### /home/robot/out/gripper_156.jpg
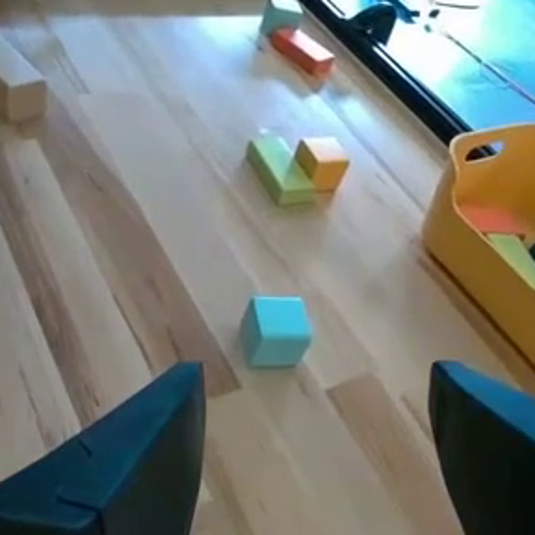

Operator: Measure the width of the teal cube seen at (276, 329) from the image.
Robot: 3.9 cm.
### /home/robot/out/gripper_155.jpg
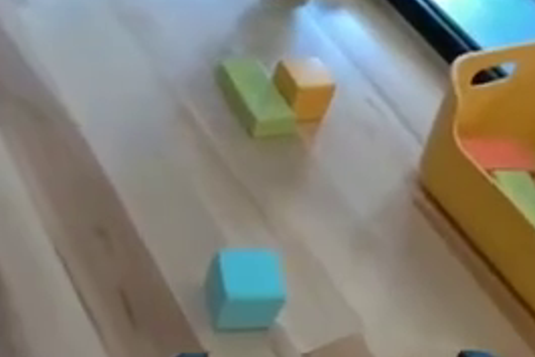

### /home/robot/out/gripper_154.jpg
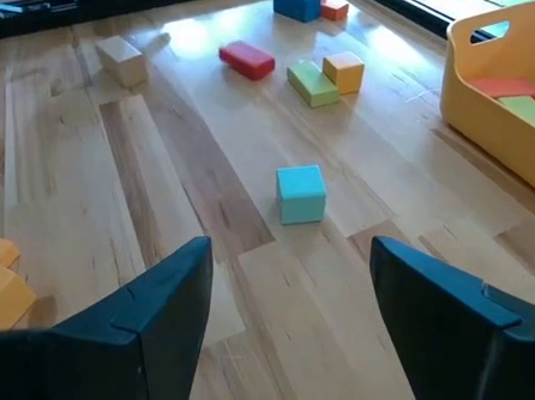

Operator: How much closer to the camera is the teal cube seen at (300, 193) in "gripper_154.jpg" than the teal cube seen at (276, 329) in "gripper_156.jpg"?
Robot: 6.8 cm.
